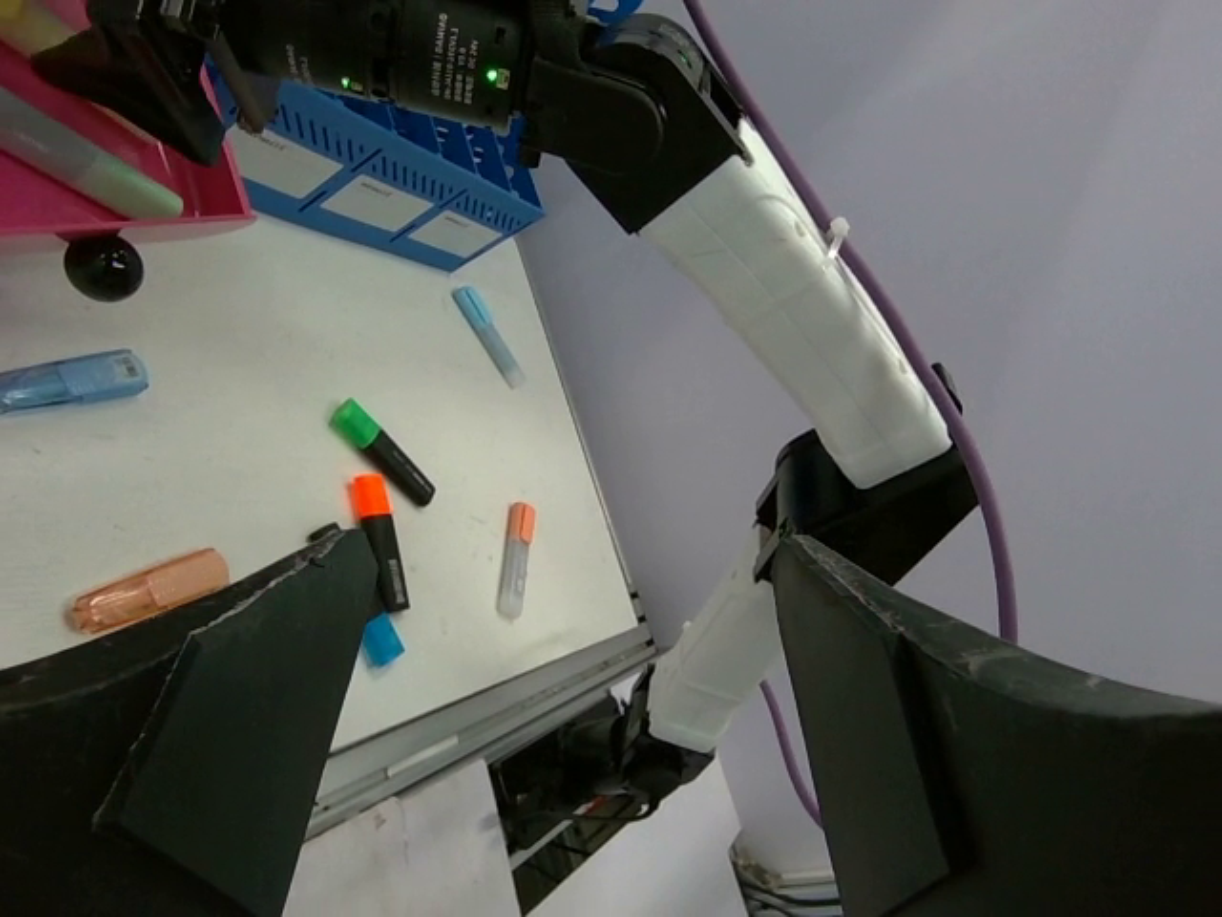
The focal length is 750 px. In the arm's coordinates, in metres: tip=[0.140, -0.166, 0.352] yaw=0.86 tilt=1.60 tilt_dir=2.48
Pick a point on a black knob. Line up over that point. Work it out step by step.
Black knob: pixel (104, 266)
Going straight down, the gripper lands: left of the image
Error right in the image ≈ -0.067 m (as if seen from straight overhead; perspective puts the point's pixel right of the landing spot)
Error up in the image ≈ 0.196 m
Image right, in the arm's axes = (cos(yaw), sin(yaw)) = (cos(0.86), sin(0.86)) = (0.652, 0.758)
Image up, in the arm's axes = (-sin(yaw), cos(yaw)) = (-0.758, 0.652)
Move = error right · image right + error up · image up = -0.067 · (0.652, 0.758) + 0.196 · (-0.758, 0.652) = (-0.192, 0.077) m
New position = tip + move = (0.140, -0.166) + (-0.192, 0.077) = (-0.052, -0.089) m
Length of the move = √((-0.192)² + 0.077²) = 0.207 m
Lined up before moving (within 0.02 m)? 0.207 ≥ 0.02, so no
